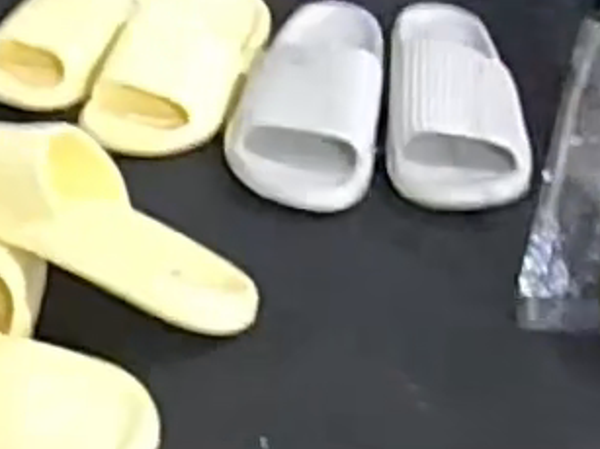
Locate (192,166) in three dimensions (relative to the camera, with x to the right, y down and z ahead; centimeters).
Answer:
(-8.3, -4.5, 85.6)

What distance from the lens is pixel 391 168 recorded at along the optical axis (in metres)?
0.85

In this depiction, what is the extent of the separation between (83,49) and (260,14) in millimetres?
183

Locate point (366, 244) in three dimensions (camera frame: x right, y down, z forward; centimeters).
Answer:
(4.7, 1.4, 78.0)

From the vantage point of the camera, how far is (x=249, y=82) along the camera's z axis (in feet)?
2.89

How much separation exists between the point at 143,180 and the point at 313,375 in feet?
0.73

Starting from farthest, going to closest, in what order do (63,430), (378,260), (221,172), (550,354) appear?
1. (221,172)
2. (378,260)
3. (550,354)
4. (63,430)

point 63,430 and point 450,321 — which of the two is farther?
point 450,321

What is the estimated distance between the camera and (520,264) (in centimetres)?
74.4

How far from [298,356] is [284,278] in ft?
0.20

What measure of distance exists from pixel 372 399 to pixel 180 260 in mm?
154

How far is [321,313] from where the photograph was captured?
72.1cm

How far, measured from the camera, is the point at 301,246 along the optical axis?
773 mm

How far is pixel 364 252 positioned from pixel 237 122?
15.8 cm

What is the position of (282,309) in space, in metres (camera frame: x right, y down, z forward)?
(-0.011, 0.055, 0.723)

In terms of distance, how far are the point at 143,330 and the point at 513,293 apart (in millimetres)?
242

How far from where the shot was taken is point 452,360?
2.270ft

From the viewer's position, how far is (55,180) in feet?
2.31

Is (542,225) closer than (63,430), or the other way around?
(63,430)

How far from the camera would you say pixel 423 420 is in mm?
678

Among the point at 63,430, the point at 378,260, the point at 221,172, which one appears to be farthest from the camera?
the point at 221,172

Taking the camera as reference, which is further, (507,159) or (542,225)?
(507,159)

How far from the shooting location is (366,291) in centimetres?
73.0
